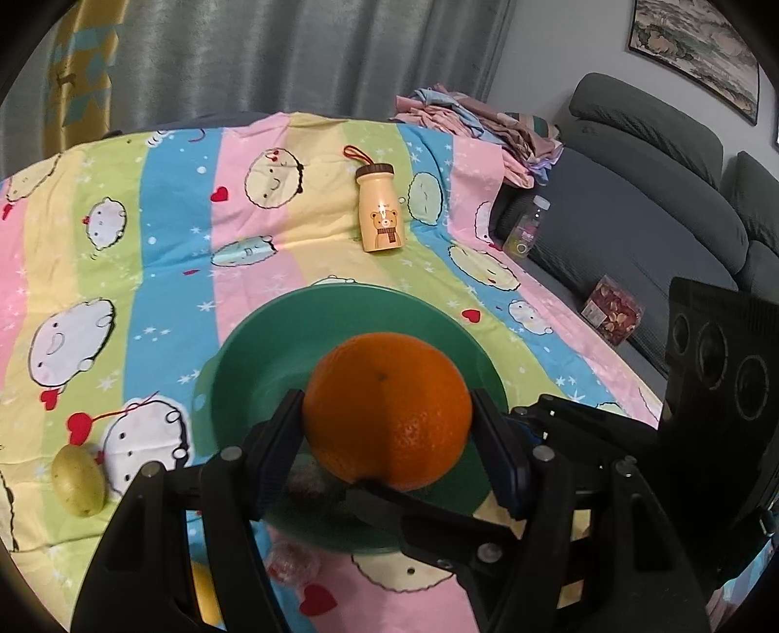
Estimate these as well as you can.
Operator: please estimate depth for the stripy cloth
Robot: 328 mm.
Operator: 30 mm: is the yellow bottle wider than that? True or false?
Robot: True.
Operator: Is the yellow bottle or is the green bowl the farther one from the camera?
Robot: The yellow bottle.
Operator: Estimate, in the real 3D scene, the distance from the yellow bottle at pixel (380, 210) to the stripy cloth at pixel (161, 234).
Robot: 340 mm.
